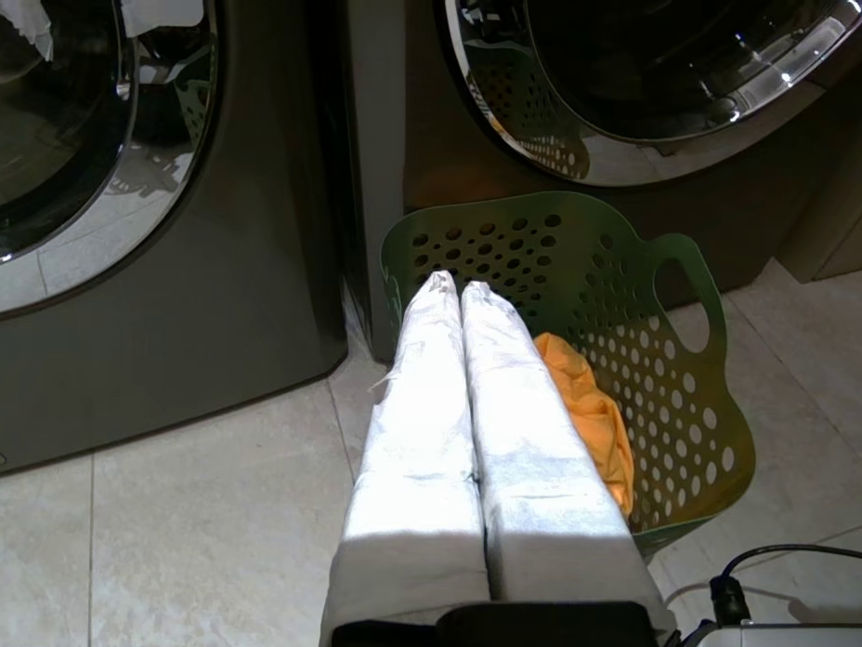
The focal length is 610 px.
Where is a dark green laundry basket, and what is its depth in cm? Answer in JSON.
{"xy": [549, 244], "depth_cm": 72.4}
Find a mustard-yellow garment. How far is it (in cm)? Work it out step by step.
Pixel: (591, 407)
Opposite edges: (556, 336), (634, 491)
Apparent span = sqrt((634 - 556)^2 + (491 - 336)^2) = 174 px
Actual span: about 19.8 cm
Depth = focal length * actual span / apparent span = 610 * 19.8 / 174 = 69.4 cm
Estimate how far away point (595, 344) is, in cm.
73.7
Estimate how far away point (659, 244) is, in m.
0.59
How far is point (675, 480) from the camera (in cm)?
59.3
